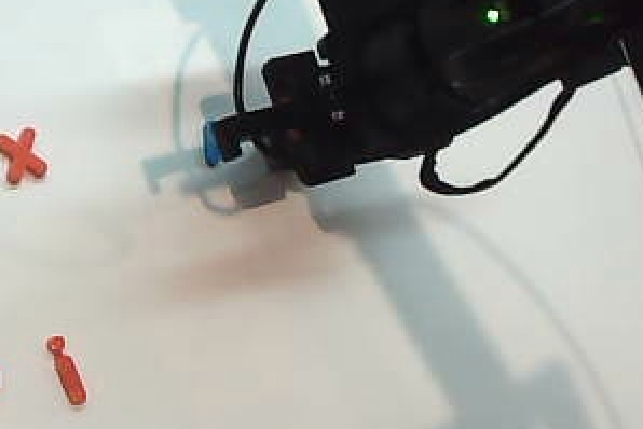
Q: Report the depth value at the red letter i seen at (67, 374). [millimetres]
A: around 443 mm
